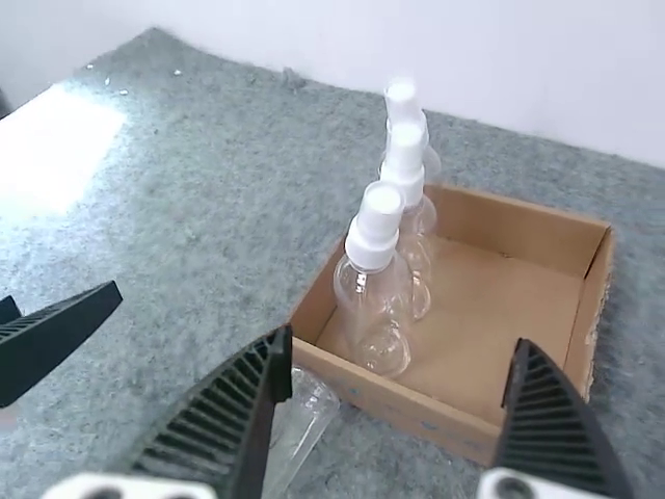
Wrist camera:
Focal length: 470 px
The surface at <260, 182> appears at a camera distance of 46.4 centimetres.
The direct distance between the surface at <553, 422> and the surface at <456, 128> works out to 44.5 centimetres.
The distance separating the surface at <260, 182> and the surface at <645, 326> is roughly 34.2 centimetres.
